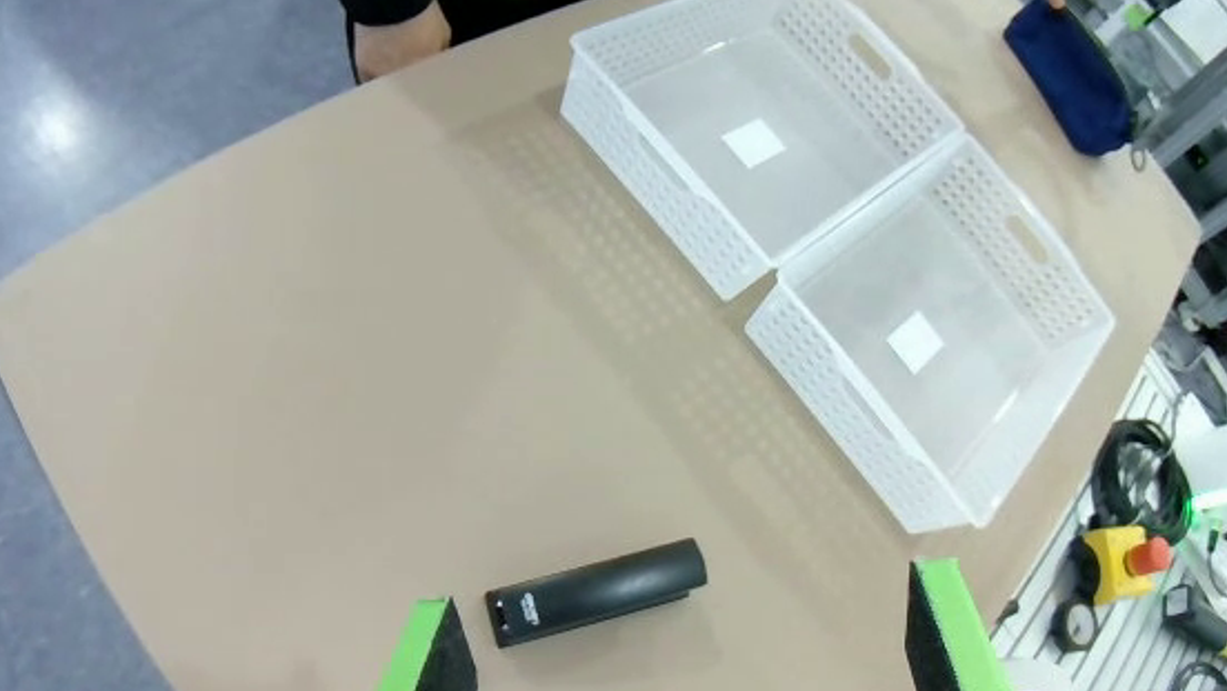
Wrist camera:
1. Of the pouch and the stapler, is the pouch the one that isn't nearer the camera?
yes
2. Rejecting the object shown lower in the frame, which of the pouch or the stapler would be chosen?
the pouch
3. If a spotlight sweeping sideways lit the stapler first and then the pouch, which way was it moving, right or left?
right
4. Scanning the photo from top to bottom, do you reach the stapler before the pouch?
no
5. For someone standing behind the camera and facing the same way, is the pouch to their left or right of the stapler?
right
